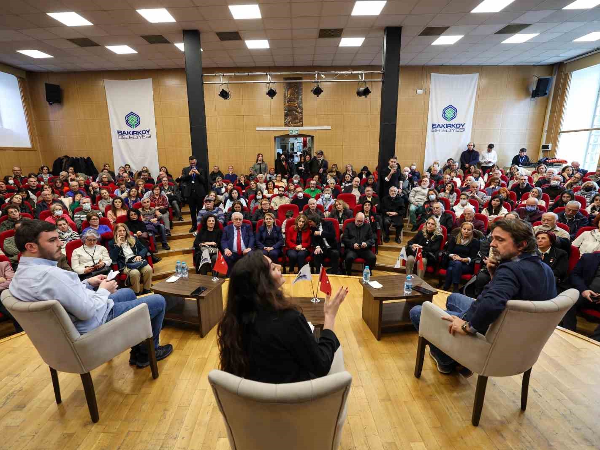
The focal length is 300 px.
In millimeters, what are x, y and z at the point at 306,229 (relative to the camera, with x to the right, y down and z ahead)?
(98, 70, 5171)

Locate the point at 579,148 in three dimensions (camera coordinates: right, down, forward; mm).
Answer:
(8919, -2443, 9900)

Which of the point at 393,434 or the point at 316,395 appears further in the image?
the point at 393,434

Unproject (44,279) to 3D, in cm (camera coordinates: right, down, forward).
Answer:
(-156, 33, 177)

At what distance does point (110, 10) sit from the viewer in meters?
5.53

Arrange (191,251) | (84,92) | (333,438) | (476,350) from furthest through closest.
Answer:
1. (84,92)
2. (191,251)
3. (476,350)
4. (333,438)

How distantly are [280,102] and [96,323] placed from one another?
9690 millimetres

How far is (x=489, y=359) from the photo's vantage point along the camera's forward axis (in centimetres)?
193

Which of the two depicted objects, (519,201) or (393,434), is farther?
(519,201)

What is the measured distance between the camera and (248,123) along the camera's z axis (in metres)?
10.5

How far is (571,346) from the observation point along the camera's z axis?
9.60 feet

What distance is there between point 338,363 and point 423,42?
28.4 ft

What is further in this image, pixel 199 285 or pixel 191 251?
pixel 191 251

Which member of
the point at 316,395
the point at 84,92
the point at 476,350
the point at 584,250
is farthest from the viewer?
the point at 84,92

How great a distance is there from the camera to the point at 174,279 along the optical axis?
3.51 metres

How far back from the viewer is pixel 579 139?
32.2 ft

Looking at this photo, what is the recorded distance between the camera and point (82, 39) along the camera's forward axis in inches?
272

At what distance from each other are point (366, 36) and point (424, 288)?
661 centimetres

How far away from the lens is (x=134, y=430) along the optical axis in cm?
198

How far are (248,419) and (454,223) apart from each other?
5.10m

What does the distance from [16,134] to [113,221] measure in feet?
25.9

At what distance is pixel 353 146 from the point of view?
10.8 meters

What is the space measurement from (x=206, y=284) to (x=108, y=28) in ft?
21.5
